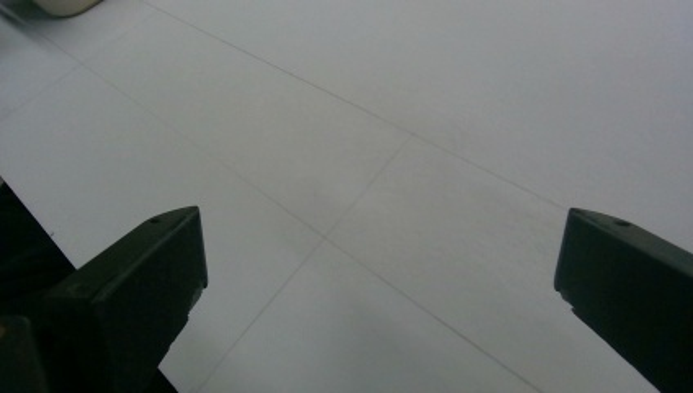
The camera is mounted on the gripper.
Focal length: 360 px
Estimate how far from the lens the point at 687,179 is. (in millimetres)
Maybe 199 millimeters.
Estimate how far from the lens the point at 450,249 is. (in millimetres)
Maybe 197 millimeters.
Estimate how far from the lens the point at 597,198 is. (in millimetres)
Maybe 200 millimeters.
